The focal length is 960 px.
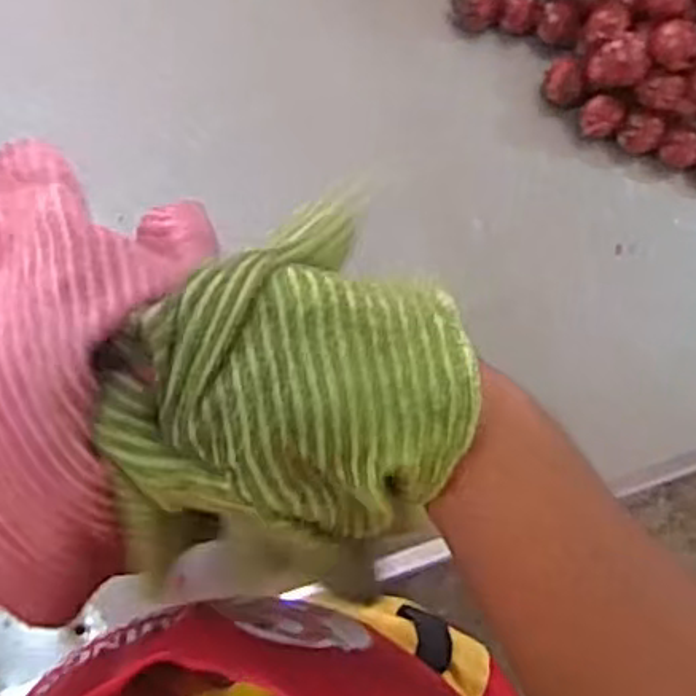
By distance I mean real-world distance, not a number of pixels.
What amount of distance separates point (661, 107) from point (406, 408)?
1.646 ft

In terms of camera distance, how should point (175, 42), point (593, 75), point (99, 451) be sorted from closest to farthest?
point (99, 451) < point (593, 75) < point (175, 42)

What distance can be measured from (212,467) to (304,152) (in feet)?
1.720

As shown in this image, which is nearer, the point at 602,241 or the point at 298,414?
the point at 298,414

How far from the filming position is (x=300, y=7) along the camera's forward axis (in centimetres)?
85.0

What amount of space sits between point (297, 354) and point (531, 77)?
1.729ft

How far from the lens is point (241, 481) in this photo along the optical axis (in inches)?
14.96

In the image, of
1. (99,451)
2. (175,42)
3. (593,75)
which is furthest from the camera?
(175,42)

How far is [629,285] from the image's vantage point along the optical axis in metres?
0.819

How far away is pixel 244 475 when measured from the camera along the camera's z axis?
1.228 ft

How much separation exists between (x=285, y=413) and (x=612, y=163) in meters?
0.534

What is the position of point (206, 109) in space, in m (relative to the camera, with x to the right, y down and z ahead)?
(-0.127, -0.213, 0.855)

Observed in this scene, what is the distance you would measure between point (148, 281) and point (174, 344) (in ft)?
0.103

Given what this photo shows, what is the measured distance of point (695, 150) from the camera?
798 mm

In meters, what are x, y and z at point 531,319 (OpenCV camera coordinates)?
(0.159, -0.025, 0.850)

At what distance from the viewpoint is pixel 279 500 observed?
1.272 ft

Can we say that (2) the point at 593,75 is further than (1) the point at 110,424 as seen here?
Yes

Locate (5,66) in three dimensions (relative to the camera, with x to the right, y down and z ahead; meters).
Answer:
(-0.297, -0.245, 0.822)

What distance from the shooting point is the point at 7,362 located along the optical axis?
1.210 feet

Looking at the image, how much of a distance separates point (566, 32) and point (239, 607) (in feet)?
1.818

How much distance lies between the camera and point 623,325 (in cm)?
82.8

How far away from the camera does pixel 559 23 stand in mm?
806
